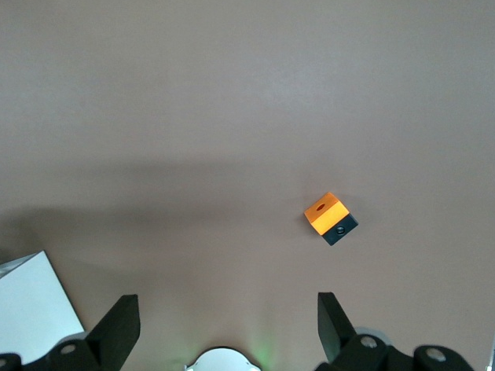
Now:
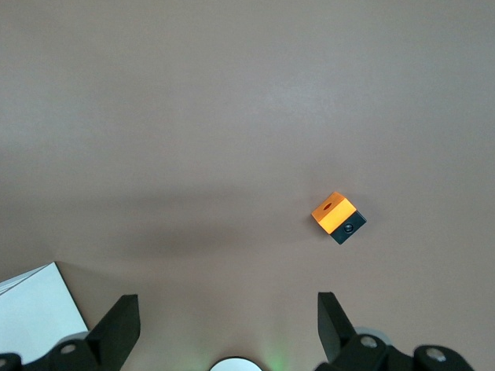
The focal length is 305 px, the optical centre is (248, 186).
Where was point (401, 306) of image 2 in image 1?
[385, 303]
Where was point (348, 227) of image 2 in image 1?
[340, 229]
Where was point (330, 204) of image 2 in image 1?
[323, 205]
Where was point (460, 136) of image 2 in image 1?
[456, 143]
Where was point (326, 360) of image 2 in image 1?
on the gripper
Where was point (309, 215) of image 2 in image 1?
[302, 214]
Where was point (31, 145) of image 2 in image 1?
[18, 131]
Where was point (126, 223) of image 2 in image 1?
[117, 215]
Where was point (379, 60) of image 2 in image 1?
[381, 61]
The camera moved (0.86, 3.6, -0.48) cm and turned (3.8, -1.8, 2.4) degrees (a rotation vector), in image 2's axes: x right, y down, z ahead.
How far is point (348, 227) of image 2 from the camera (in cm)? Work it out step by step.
In image 1: (340, 229)
Lens distortion: small
Without the rotation = (340, 229) rotated by (-3.8, 1.8, -2.4) degrees = (354, 246)
Disparity in y = 246 − 227 = 19 px
Pixels from centre = 246 − 186 = 60 px
Depth = (focal length × move down − pixels from centre × move ahead) / disparity = (305 × 3.6 − 60 × (-0.48)) / 19 = (1098 − (-28.8)) / 19 = 1126.8 / 19 = 59.3 cm
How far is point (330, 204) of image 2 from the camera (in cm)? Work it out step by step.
In image 1: (323, 205)
Lens distortion: small
Without the rotation = (323, 205) rotated by (-3.8, 1.8, -2.4) degrees = (335, 222)
Disparity in y = 222 − 204 = 18 px
Pixels from centre = 222 − 186 = 36 px
Depth = (focal length × move down − pixels from centre × move ahead) / disparity = (305 × 3.6 − 36 × (-0.48)) / 18 = (1098 − (-17.28)) / 18 = 1115.28 / 18 = 62.0 cm
